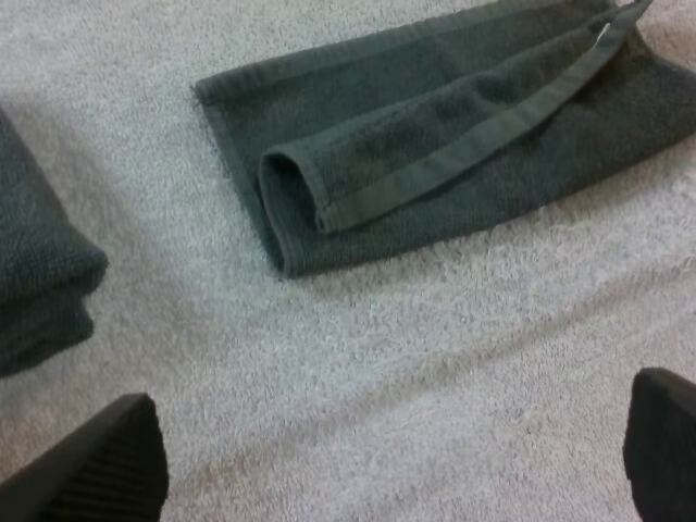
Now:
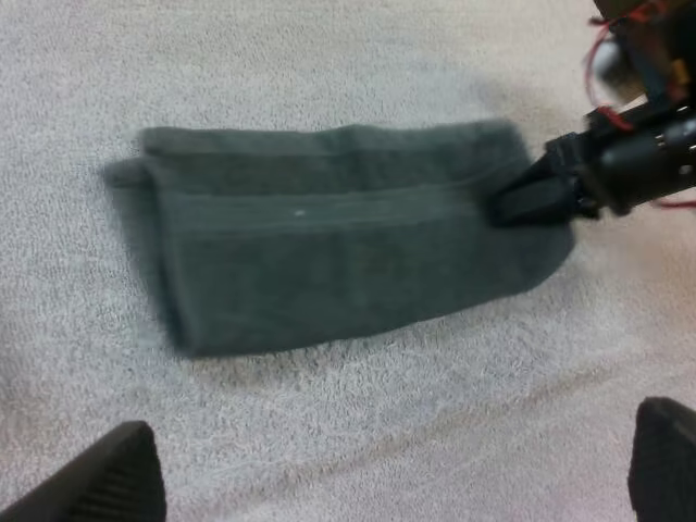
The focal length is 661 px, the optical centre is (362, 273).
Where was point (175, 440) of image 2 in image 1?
[333, 341]
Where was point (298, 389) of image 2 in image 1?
[444, 280]
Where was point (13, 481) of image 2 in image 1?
[194, 392]
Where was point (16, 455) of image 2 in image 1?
[193, 369]
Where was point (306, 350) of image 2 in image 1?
[446, 241]
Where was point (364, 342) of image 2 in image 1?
[507, 224]
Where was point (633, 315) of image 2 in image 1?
out of view
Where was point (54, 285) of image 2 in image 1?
[198, 211]
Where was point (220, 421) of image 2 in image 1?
[371, 319]
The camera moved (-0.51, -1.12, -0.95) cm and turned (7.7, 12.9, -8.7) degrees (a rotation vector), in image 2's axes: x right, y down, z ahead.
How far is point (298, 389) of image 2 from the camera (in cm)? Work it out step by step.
Match in image 1: (444, 280)
Lens distortion: small
Without the rotation = (444, 280) rotated by (-7.7, -12.9, 8.7) degrees = (286, 371)
Shift in y = 371 − 389 = -18 px
Pixels from centre = 371 − 273 = 98 px
Depth = (focal length × move down − pixels from centre × move ahead) / shift = (661 × (-1.12) − 98 × (-0.95)) / (-18) = (-740.32 − (-93.1)) / (-18) = -647.22 / (-18) = 36.0 cm
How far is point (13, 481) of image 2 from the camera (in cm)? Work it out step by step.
Match in image 1: (194, 392)
Lens distortion: small
Without the rotation = (194, 392) rotated by (-7.7, -12.9, 8.7) degrees = (-12, 460)
Shift in x = -12 − 13 = -25 px
Pixels from centre = -12 − 362 = -374 px
Depth = (focal length × move right − pixels from centre × move ahead) / shift = (661 × (-0.51) − (-374) × (-0.95)) / (-25) = (-337.11 − 355.3) / (-25) = -692.41 / (-25) = 27.7 cm
